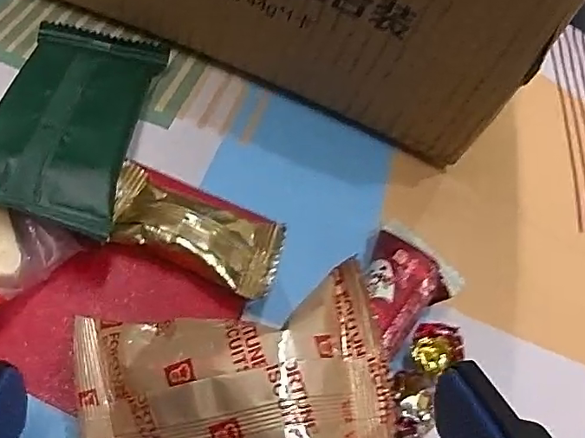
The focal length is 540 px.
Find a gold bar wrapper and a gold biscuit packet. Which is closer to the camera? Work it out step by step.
Gold bar wrapper: pixel (197, 240), depth: about 16.1 cm
Gold biscuit packet: pixel (231, 418), depth: about 10.7 cm
Comparison: 10.7 < 16.1
Closer to the camera: gold biscuit packet
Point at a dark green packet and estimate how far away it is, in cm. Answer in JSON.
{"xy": [68, 132], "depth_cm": 16.5}
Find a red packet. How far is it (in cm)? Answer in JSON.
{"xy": [406, 289], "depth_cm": 15.7}
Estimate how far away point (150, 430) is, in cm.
11.4
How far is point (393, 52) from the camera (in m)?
0.18
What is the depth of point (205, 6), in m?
0.19
